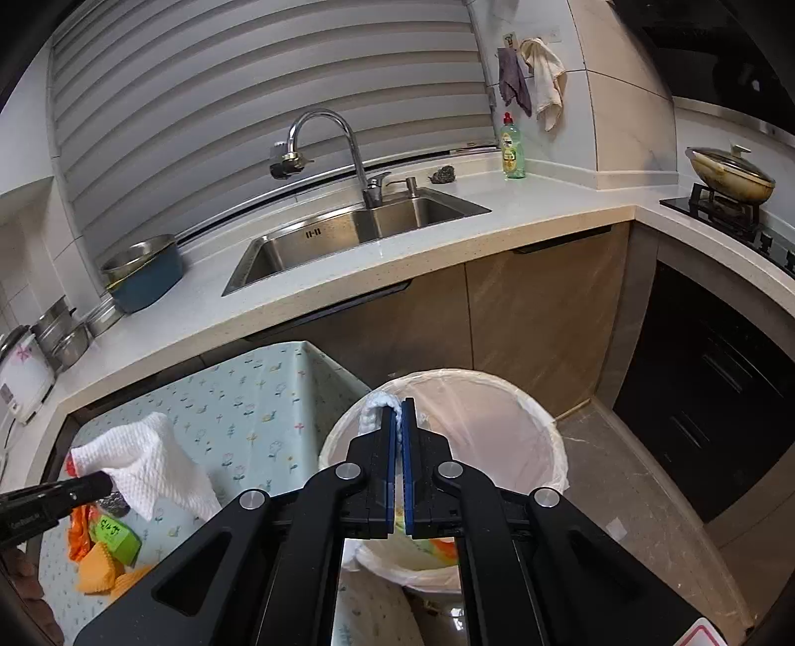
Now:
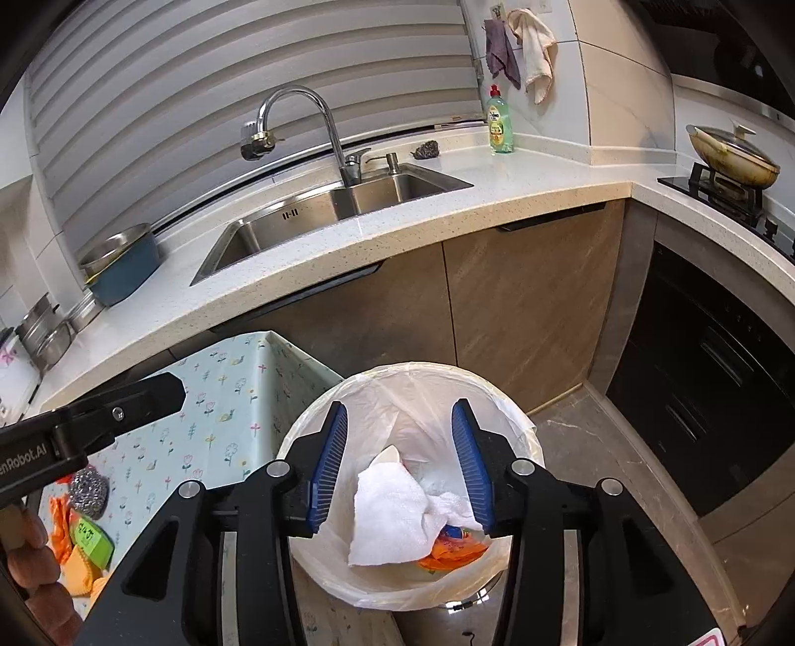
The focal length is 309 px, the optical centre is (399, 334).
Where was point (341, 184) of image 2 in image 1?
[362, 206]
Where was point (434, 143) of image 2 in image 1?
[450, 168]
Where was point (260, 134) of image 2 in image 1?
[290, 155]
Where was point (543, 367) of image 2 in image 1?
[553, 383]
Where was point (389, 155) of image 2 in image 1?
[408, 179]
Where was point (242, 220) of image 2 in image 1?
[266, 236]
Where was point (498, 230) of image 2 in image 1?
[514, 252]
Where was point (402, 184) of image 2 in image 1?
[421, 207]
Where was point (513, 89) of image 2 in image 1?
[524, 116]
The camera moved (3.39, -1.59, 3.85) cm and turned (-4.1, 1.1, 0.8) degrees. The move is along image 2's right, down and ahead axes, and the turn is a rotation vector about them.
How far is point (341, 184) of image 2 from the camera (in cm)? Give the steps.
Same point in image 1: (362, 206)
Lens distortion: too large to triangulate
Estimated depth ≈ 81.1 cm
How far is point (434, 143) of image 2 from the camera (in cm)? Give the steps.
Same point in image 1: (450, 168)
Lens distortion: too large to triangulate
Estimated depth ≈ 80.9 cm
